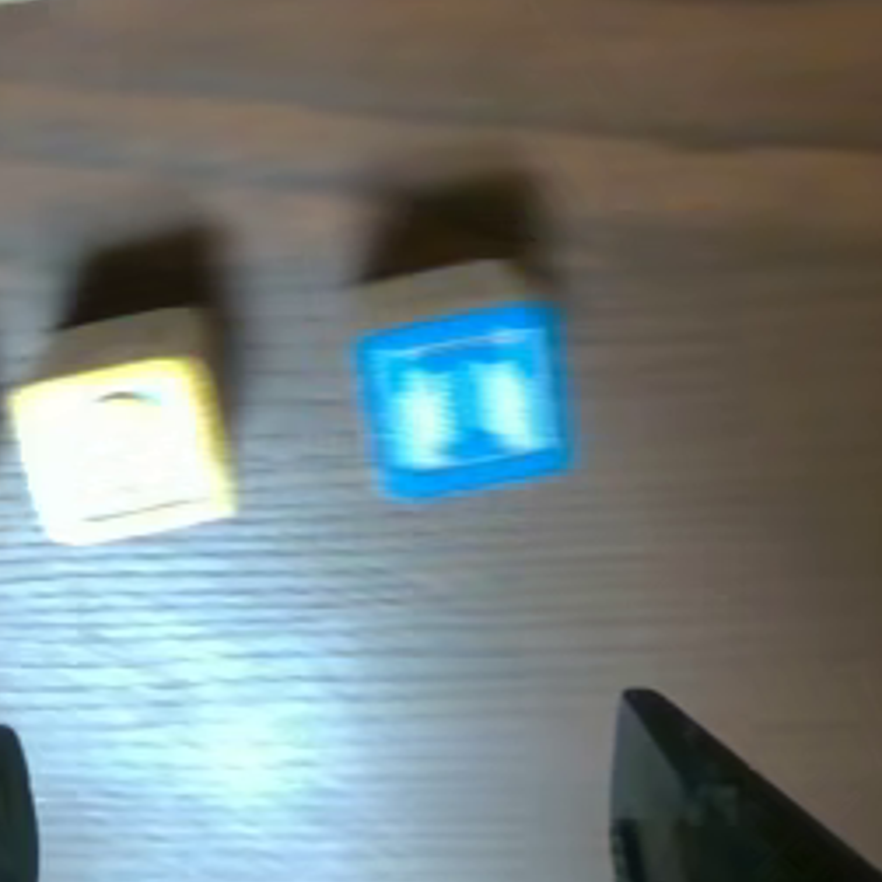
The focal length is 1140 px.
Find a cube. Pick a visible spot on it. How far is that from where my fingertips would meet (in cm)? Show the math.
Where the fingertips would meet: at (286, 803), depth ≈ 9.5 cm
Cube: at (117, 421), depth ≈ 18.7 cm
Ahead = object depth − fingertip depth = 18.7 − 9.5 = 9.2 cm
Right of the fingertips ≈ -2.8 cm
Down from the fingertips ≈ -2.9 cm
Total distance = √(ahead² + right² + down²) = √(9.2² + (-2.8)² + (-2.9)²) = 10.0 cm
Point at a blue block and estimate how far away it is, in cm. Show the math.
Position in the image: (460, 372)
Edges: (369, 422), (565, 382)
Span in the image = √((565 − 369)² + (422 − 382)²) = 200 px
Physical span ≈ 3.3 cm
Depth = focal length × physical span / span in the image = 1140 × 3.3 / 200 = 18.8 cm
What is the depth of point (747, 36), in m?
0.197
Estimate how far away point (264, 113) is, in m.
0.201
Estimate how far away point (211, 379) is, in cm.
19.9
